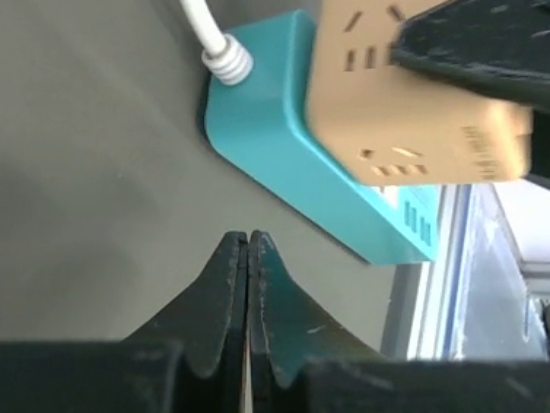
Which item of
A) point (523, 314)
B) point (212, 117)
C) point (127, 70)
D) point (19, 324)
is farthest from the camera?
point (523, 314)

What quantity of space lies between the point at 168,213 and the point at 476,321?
364 millimetres

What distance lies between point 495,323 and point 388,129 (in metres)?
0.415

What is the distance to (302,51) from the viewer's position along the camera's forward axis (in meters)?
0.183

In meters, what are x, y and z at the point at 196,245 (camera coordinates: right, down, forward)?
(-0.026, 0.013, 0.186)

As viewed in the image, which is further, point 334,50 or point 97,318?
point 334,50

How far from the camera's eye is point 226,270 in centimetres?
11.4

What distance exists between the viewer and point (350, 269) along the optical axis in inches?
11.28

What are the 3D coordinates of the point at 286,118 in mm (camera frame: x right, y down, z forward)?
(3, -26, 169)

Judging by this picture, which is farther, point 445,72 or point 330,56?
point 330,56

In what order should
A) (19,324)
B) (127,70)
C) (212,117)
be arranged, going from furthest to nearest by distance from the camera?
(212,117) > (127,70) > (19,324)

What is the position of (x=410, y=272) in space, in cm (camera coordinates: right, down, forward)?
(8.5, 4.1, 36.7)

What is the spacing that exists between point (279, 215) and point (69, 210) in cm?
10.2

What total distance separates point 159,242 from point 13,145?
5.5cm

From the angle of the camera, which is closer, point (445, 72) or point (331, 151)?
point (445, 72)

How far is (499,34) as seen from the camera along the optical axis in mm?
143

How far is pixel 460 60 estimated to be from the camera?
145 millimetres

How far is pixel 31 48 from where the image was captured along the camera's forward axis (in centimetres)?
13.3

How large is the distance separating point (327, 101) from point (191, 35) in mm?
53

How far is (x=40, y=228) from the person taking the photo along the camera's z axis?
0.135 meters

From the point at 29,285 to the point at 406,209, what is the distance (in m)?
0.165

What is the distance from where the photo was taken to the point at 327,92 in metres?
0.167

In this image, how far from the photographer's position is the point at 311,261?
0.826 feet
